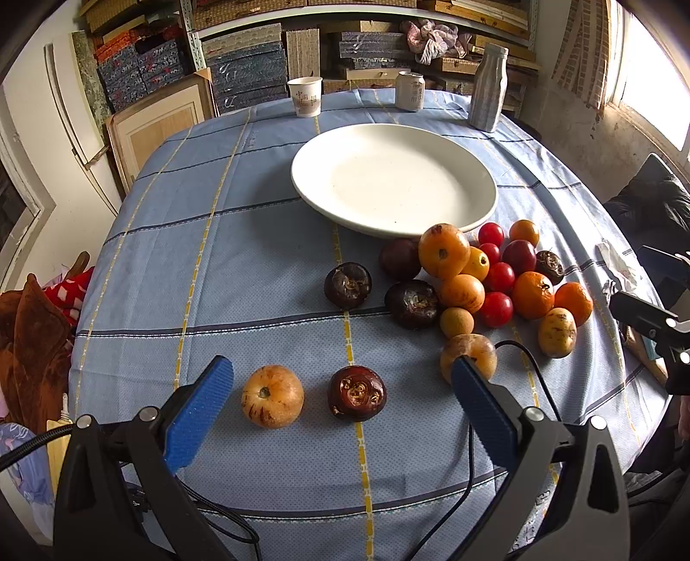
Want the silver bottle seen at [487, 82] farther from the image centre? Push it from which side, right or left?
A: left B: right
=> A
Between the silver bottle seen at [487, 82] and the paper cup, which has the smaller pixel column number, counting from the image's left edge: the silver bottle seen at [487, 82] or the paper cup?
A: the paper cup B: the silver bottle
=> A
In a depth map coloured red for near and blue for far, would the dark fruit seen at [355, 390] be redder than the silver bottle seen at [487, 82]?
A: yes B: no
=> A
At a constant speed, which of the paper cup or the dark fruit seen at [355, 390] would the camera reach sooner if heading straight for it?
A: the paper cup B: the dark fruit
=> B
